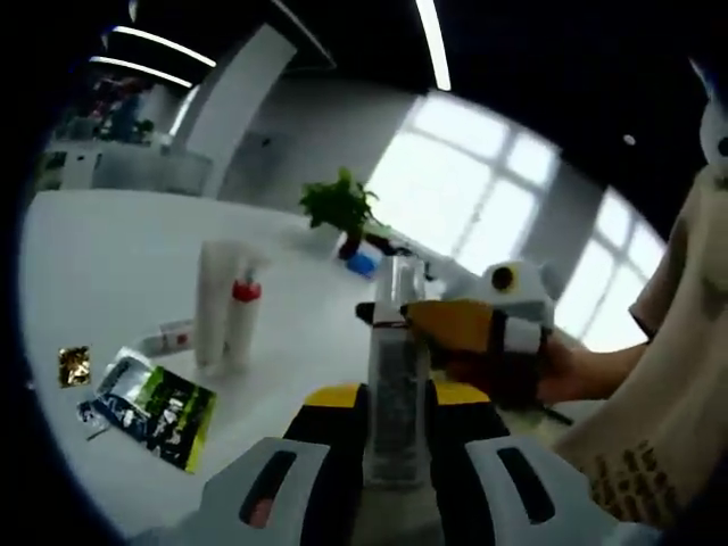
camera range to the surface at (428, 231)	89.5 in.
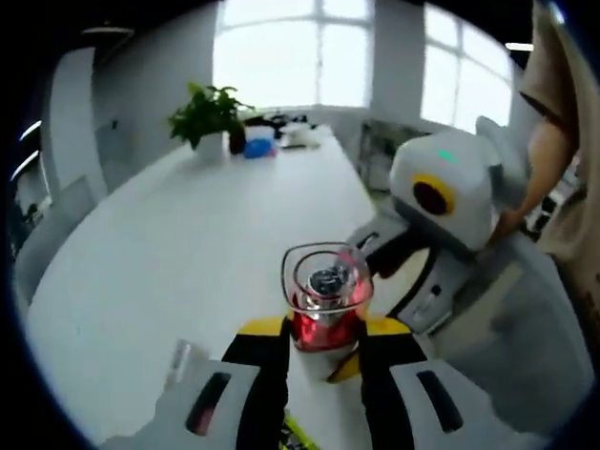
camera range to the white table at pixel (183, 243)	14.2 in.
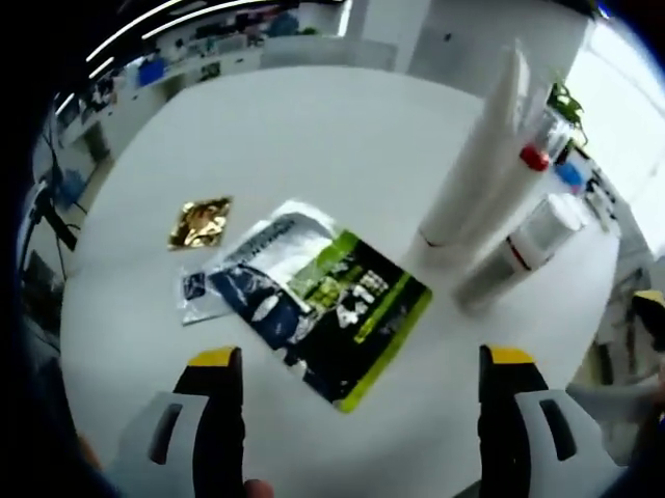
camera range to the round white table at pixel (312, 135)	11.2 in.
